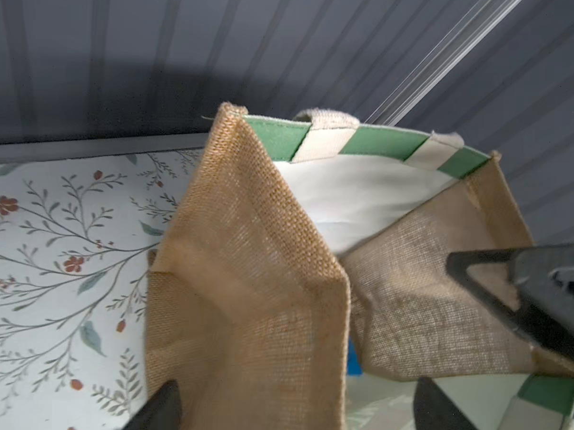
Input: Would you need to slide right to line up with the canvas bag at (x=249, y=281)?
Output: no
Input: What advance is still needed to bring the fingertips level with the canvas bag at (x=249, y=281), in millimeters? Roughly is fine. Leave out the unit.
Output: 93
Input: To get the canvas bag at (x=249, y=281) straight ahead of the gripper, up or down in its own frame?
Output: down
